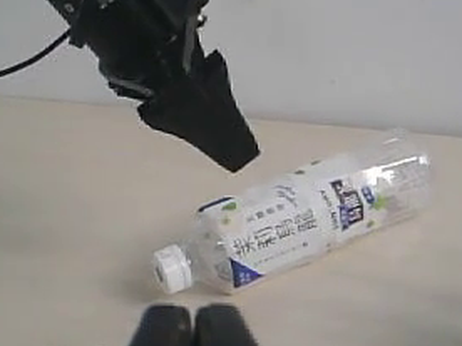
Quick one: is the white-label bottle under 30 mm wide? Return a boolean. false
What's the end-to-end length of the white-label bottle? around 217 mm
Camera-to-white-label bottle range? That's 553 mm.
